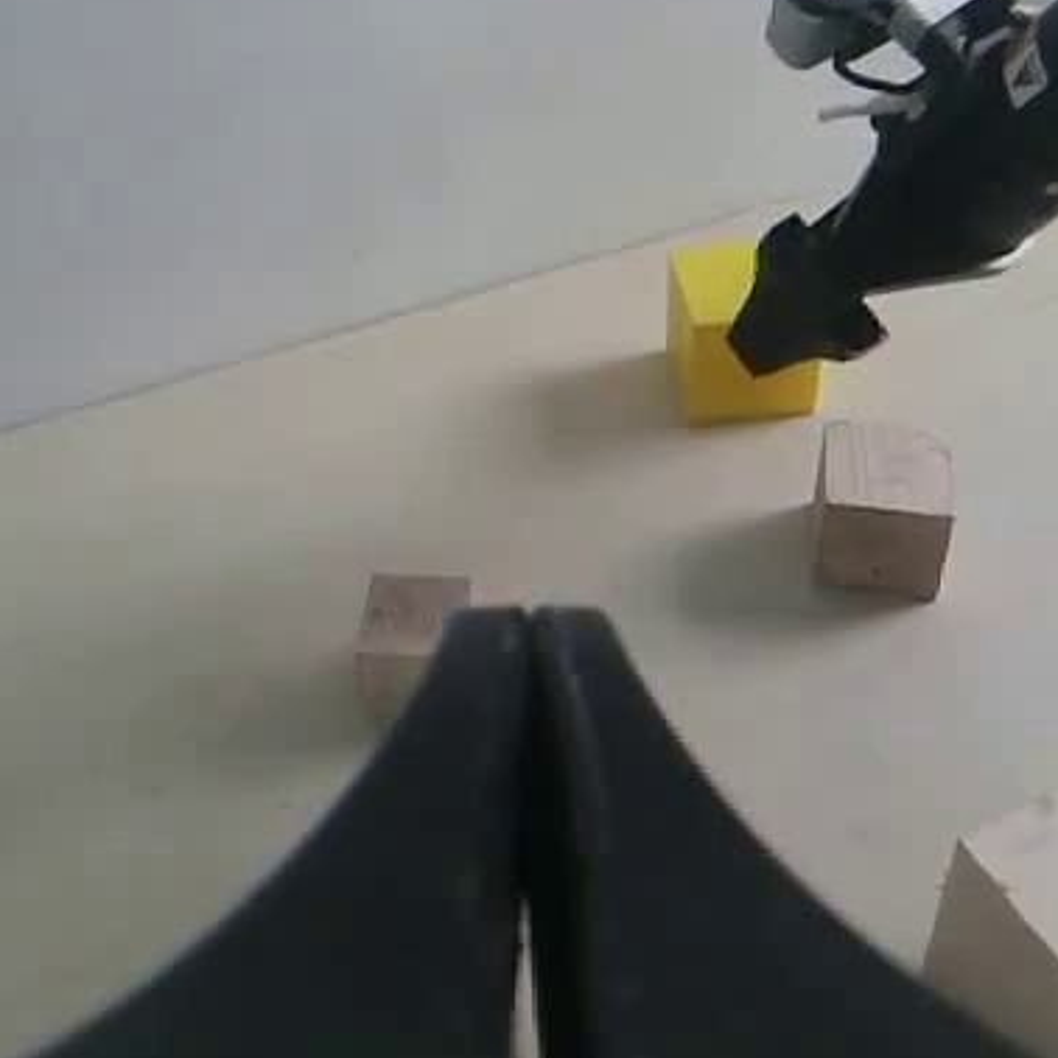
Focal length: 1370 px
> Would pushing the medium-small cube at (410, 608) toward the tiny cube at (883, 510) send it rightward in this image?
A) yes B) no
A
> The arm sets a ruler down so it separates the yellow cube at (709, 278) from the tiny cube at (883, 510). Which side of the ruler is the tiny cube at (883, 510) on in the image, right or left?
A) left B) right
B
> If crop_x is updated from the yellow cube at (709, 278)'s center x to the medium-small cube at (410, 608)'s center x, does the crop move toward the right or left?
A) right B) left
B
